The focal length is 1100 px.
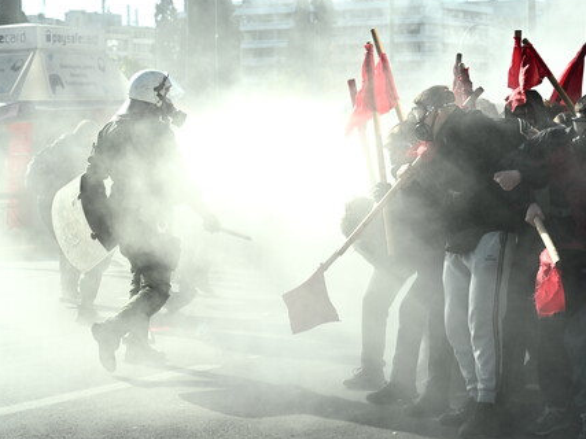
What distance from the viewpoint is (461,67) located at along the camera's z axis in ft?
23.6

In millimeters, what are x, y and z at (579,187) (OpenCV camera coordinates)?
(1410, -159, 5439)

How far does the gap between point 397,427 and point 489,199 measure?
1215mm

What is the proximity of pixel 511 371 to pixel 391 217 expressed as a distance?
3.49 feet

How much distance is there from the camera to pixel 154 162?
22.9 feet

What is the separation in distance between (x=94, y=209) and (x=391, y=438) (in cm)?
269

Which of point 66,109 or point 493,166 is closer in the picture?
point 493,166

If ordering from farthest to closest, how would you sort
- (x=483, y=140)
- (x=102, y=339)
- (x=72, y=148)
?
(x=72, y=148), (x=102, y=339), (x=483, y=140)

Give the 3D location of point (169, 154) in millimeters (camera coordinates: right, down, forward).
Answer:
(-786, -415, 6985)

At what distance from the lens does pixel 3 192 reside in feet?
53.8

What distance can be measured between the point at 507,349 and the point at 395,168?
1278 millimetres

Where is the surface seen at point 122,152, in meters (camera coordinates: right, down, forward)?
(-1.08, -0.42, 6.97)

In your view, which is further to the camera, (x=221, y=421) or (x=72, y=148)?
(x=72, y=148)

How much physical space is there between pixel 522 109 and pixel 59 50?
12.9 metres

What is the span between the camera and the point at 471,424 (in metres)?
5.29

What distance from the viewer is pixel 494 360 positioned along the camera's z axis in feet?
17.7

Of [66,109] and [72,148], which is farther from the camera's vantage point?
[66,109]

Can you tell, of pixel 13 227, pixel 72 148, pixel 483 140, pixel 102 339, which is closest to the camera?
pixel 483 140

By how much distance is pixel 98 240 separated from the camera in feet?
23.8

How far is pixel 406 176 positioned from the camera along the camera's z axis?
18.6 ft

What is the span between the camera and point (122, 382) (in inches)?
258

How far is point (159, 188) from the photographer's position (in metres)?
7.00

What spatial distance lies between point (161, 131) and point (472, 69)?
3512 centimetres
